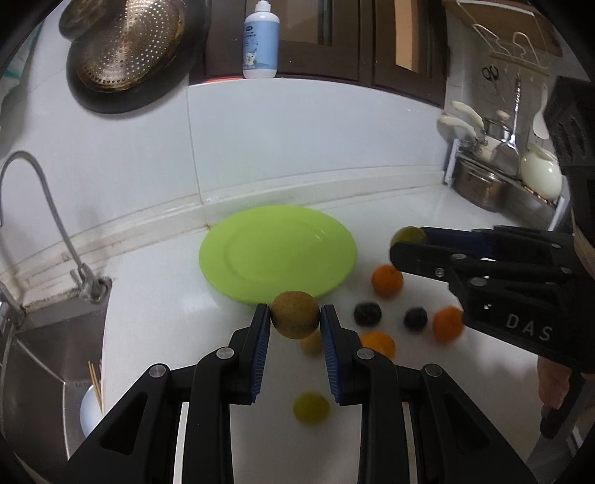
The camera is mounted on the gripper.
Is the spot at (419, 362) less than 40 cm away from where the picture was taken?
Yes
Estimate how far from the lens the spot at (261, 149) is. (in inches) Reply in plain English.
The estimated depth of the spot at (261, 149) from the camera is 14.1 in.
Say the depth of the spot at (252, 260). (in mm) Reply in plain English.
The camera sees the spot at (252, 260) at a depth of 308 mm.
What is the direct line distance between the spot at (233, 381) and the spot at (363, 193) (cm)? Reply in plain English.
Measured in 3D, the distance from the spot at (233, 381) to the spot at (363, 193) is 49.6 cm.
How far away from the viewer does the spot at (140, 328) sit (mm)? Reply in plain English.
Seen from the camera, the spot at (140, 328) lies at a depth of 216 mm.
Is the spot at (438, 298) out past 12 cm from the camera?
Yes
